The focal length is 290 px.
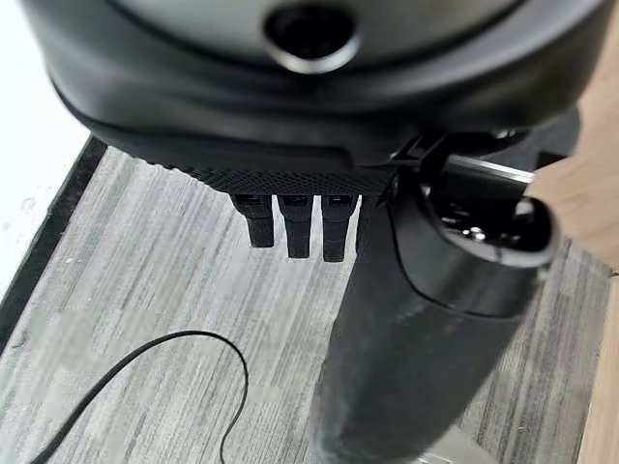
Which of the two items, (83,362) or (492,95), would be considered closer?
(492,95)

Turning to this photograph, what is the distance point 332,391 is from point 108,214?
2.450ft

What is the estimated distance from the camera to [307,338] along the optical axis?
0.623 meters

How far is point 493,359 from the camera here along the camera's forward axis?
2.63 inches

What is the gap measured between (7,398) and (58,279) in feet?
0.827

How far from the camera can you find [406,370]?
71 mm

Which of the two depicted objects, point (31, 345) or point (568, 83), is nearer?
point (568, 83)

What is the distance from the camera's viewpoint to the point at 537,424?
0.599m

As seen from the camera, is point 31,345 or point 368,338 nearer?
point 368,338

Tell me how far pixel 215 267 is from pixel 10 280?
39.6 cm

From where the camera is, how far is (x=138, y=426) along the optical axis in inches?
22.81

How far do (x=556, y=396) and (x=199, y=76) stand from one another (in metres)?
0.833

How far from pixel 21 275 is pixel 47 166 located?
23.0cm

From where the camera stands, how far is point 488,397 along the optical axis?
1.991ft

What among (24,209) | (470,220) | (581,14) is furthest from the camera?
(24,209)

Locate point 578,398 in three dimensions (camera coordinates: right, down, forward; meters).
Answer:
(0.531, 0.326, 0.608)

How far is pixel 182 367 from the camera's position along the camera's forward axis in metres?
0.604

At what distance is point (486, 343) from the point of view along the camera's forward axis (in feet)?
0.205

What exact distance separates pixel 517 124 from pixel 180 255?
691 mm

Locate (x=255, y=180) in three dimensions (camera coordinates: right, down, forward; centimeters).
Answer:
(-2.0, -1.8, 8.4)

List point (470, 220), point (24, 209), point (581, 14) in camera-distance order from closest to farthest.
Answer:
point (581, 14) → point (470, 220) → point (24, 209)

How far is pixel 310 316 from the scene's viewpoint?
63.2 cm

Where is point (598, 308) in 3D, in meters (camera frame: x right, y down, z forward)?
(0.602, 0.146, 0.643)
